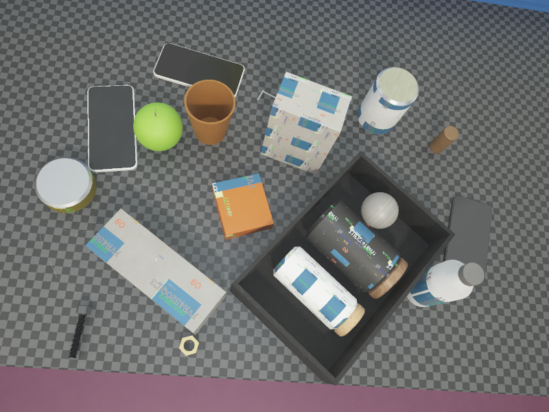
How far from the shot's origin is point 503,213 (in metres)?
0.812

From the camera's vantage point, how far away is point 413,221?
0.753m

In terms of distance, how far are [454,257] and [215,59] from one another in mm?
554

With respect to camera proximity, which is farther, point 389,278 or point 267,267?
point 267,267

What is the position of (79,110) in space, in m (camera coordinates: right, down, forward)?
(-0.335, -0.163, 0.765)

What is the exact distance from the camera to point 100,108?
0.762 m

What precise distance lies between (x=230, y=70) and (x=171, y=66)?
106 millimetres

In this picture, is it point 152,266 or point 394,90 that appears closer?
point 152,266

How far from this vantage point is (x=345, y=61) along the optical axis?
870mm

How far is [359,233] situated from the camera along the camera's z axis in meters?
0.671

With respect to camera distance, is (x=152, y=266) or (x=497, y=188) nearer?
(x=152, y=266)

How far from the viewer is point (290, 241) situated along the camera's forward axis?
739mm

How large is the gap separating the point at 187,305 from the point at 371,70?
56.9 centimetres

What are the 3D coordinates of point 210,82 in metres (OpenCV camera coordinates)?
(-0.102, -0.196, 0.709)

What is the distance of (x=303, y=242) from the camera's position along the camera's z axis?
0.741 meters

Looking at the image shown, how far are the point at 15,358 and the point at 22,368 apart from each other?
761mm

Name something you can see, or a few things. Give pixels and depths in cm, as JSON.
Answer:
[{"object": "nut", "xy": [184, 340], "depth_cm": 65.9}, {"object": "phone", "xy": [196, 68], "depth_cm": 81.2}, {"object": "can", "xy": [388, 100], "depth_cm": 72.7}, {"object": "ball", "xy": [379, 210], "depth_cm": 66.6}]

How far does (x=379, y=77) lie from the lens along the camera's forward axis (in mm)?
736
